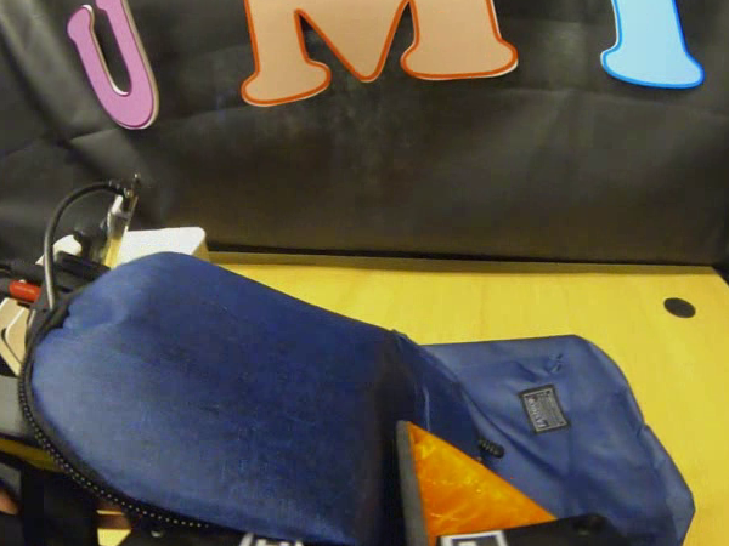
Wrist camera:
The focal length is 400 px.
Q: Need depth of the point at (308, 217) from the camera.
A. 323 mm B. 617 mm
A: B. 617 mm
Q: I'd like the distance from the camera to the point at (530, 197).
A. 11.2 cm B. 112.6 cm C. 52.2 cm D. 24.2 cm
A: C. 52.2 cm
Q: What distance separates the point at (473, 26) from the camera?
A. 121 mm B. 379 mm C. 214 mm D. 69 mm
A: B. 379 mm
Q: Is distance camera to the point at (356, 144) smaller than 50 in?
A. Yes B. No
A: A. Yes
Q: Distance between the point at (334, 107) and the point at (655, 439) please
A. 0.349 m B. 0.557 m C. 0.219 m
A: B. 0.557 m
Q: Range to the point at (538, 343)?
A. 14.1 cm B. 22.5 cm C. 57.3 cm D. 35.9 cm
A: D. 35.9 cm
